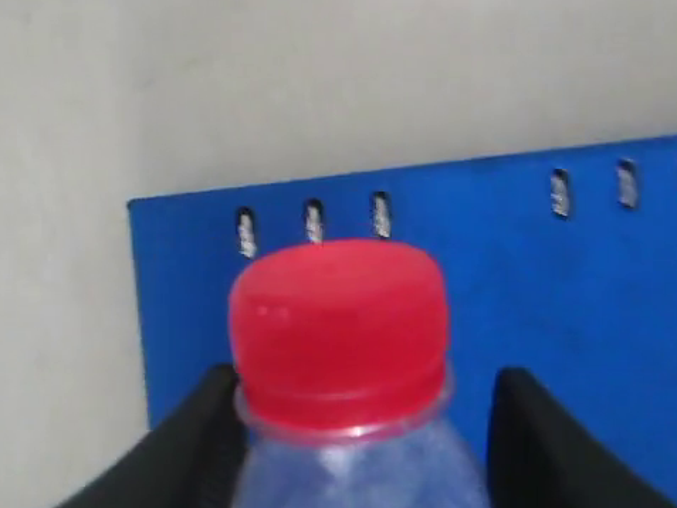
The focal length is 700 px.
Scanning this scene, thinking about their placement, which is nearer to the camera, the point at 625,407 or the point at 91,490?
the point at 91,490

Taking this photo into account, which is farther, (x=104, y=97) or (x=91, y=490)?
(x=104, y=97)

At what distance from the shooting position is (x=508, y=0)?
220mm

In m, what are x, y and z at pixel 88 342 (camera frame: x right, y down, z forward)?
(-0.074, 0.026, 0.216)

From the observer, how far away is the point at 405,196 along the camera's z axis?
0.644 ft

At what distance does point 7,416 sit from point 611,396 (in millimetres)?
174

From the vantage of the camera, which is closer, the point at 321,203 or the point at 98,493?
the point at 98,493

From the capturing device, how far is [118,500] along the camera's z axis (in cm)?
7.9

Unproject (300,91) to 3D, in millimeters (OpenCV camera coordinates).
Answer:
(-12, -51, 220)

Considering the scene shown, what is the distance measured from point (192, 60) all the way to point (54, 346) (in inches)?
3.80

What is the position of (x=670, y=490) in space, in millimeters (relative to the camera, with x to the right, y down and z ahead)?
(92, 65, 192)

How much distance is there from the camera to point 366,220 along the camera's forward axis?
0.643ft

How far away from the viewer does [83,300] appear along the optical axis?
0.713 ft

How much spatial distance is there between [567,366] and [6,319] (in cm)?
16.5

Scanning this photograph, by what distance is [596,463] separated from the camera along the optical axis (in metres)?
0.087

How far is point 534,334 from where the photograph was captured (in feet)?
0.637

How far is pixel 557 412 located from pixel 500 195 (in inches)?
4.10

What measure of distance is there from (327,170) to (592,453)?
0.467ft

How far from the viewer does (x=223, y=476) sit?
0.350ft

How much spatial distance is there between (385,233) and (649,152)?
3.13 inches

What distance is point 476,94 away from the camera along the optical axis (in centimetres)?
21.8
